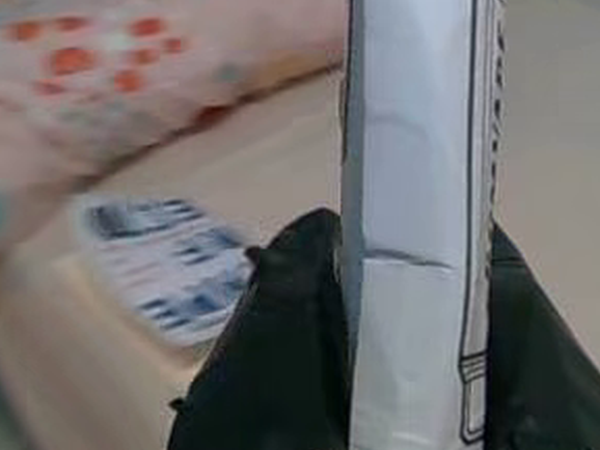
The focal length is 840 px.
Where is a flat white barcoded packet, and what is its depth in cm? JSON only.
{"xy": [430, 67], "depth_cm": 6.9}
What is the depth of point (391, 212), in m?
0.07
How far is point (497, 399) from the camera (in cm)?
6.9
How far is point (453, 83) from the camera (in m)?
0.07
